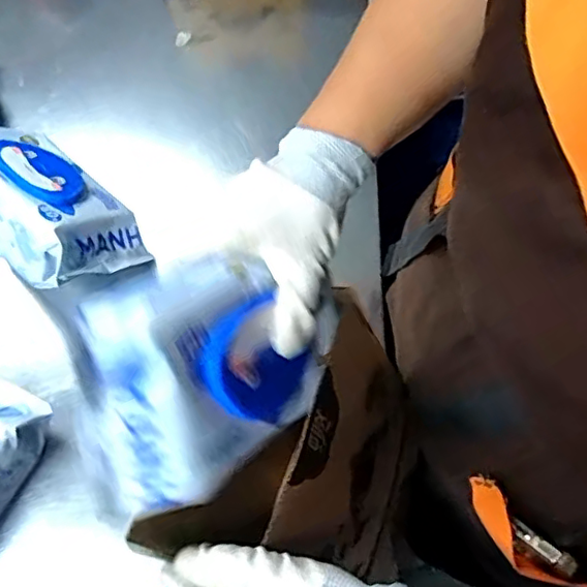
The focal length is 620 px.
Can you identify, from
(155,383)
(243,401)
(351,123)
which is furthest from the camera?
(351,123)

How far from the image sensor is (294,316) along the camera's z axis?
0.369 metres

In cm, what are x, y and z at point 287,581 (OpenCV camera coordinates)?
(-0.3, 15.3, 31.2)

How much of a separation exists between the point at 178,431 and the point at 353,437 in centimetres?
15.3

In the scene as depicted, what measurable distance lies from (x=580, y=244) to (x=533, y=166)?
4.2cm

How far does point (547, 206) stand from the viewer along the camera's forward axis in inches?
10.20

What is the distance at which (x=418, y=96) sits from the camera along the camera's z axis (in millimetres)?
392

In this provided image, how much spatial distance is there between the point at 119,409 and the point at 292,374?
0.382 ft

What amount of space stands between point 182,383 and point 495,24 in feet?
0.746

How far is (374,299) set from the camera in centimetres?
65.3

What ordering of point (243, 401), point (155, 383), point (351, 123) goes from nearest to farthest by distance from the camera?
1. point (155, 383)
2. point (243, 401)
3. point (351, 123)

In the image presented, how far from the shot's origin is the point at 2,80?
77.1 centimetres

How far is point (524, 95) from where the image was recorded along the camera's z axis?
0.267m

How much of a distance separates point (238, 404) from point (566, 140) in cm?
21.1

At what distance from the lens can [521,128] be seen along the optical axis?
0.271 m

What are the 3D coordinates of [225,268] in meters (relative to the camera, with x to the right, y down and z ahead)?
(-0.040, -0.013, 0.367)

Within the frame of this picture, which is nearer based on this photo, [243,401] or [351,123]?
[243,401]

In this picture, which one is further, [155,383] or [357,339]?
[357,339]

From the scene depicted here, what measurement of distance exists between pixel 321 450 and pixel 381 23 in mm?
265

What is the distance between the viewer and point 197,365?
32.5 centimetres

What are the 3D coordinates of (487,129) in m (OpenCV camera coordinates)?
(0.089, -0.073, 0.296)

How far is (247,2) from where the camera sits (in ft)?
2.797
